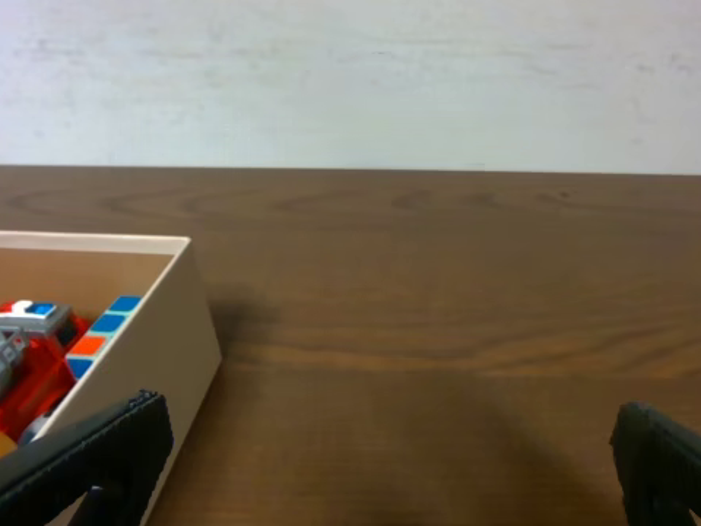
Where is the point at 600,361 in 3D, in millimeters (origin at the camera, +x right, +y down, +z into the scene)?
(177, 70, 322)

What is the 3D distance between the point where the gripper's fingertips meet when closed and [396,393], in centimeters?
22.1

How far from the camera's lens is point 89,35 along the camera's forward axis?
550mm

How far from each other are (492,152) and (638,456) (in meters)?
0.537

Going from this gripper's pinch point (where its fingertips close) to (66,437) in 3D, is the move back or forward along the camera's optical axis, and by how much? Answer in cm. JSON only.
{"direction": "back", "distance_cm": 2.2}

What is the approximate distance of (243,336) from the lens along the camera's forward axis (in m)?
0.362

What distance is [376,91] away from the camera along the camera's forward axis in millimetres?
548

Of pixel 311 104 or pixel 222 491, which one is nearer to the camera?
pixel 222 491

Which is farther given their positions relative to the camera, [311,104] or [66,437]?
[311,104]

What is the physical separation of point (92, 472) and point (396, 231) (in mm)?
418

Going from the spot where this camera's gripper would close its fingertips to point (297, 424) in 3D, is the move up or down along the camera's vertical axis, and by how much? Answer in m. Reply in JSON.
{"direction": "down", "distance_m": 0.064}

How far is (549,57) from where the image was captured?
505mm

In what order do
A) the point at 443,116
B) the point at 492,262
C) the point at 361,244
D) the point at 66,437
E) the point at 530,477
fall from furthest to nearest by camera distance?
the point at 443,116 > the point at 361,244 > the point at 492,262 > the point at 530,477 > the point at 66,437

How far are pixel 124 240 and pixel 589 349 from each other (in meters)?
0.320

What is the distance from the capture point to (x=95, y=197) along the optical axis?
1.852 ft

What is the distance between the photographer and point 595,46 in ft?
1.616

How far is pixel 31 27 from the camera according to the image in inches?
21.77

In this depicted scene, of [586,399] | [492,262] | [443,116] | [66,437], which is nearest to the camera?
[66,437]

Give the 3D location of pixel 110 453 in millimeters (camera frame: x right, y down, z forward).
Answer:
(-39, 31, 80)

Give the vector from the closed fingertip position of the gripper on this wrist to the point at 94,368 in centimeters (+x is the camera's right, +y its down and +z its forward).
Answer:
(-11.1, 0.8, 10.5)

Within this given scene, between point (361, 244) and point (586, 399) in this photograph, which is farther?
point (361, 244)

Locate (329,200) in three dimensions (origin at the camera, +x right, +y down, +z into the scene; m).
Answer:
(-0.023, -0.070, 0.540)

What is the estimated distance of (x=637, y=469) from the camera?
83 mm

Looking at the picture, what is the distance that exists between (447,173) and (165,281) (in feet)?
1.369

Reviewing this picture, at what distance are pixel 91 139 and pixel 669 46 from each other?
2.272ft

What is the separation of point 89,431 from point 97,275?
0.261 meters

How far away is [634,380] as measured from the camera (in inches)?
12.05
